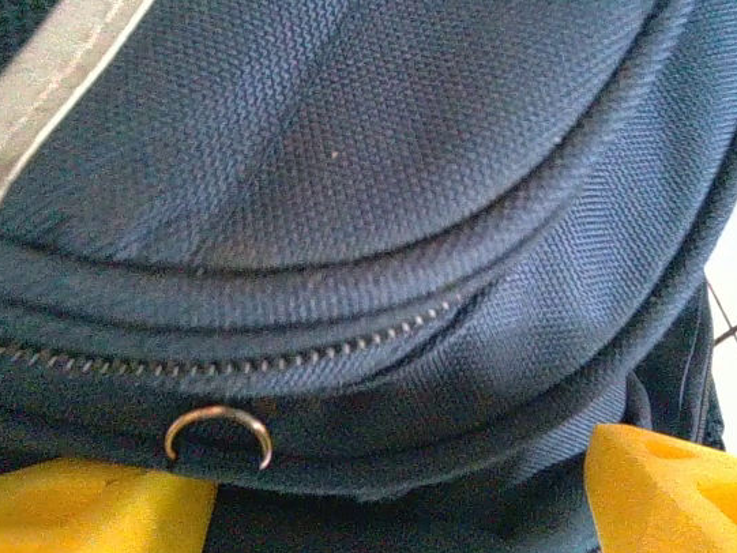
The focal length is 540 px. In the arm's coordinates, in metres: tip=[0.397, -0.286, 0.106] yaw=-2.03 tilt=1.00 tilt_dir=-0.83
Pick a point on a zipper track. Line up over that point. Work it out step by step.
Zipper track: pixel (64, 362)
Where the gripper would land: (401, 450)
Gap right in the picture ≈ -0.053 m
Gap up in the picture ≈ 0.005 m
Picture right, in the arm's axes = (cos(yaw), sin(yaw)) = (cos(-2.03), sin(-2.03)) = (-0.443, -0.896)
Picture up, in the arm's axes = (-sin(yaw), cos(yaw)) = (0.896, -0.443)
Move = gap right × picture right + gap up × picture up = -0.053 × (-0.443, -0.896) + 0.005 × (0.896, -0.443) = (0.028, 0.045) m
Target = tip + move = (0.397, -0.286) + (0.028, 0.045) = (0.425, -0.241) m
Length of the move = √(0.028² + 0.045²) = 0.053 m
Lined up already (within 0.02 m)? 0.053 ≥ 0.02, so no
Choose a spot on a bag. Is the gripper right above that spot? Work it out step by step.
Bag: pixel (383, 190)
Where the gripper would land: (401, 450)
Gap right in the picture ≈ -0.024 m
Gap up in the picture ≈ 0.025 m
Picture right, in the arm's axes = (cos(yaw), sin(yaw)) = (cos(-2.03), sin(-2.03)) = (-0.443, -0.896)
Picture up, in the arm's axes = (-sin(yaw), cos(yaw)) = (0.896, -0.443)
Move = gap right × picture right + gap up × picture up = -0.024 × (-0.443, -0.896) + 0.025 × (0.896, -0.443) = (0.033, 0.010) m
Target = tip + move = (0.397, -0.286) + (0.033, 0.010) = (0.430, -0.276) m
Length of the move = √(0.033² + 0.010²) = 0.034 m
Lined up (within 0.02 m)? 0.034 ≥ 0.02, so no
